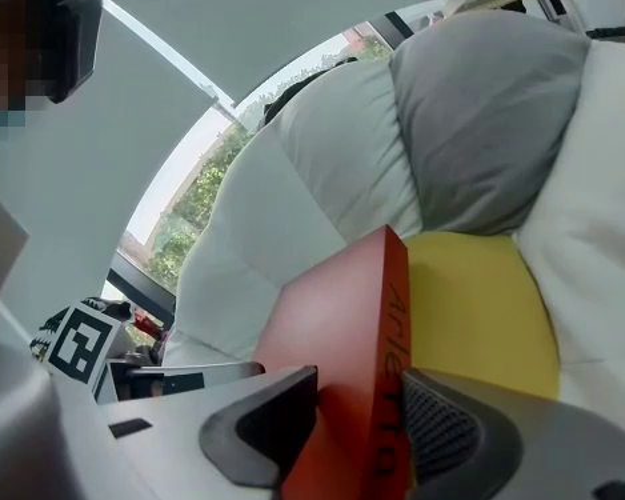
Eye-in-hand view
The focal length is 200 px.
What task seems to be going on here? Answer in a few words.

Picking up or placing an object

I'd like the distance from the camera to the point at x=485, y=136. Answer in a sentence.

The distance from the camera to the point at x=485, y=136 is 0.128 m.

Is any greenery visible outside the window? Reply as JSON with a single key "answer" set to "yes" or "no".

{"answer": "yes"}

If you measured straight from pixel x=365, y=211 to the point at x=485, y=136 with a ruler, what would you get? Tell me briefly.

From pixel x=365, y=211 to the point at x=485, y=136 it is 0.181 m.

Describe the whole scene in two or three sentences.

A gripper holds a red, box-like object with dark lettering on its side, in front of a large padded seat or cushion with white, grey and yellow sections. Behind it are pale panels that look like blinds, with greenery visible outside through the gaps. A black-and-white square marker is at the left.

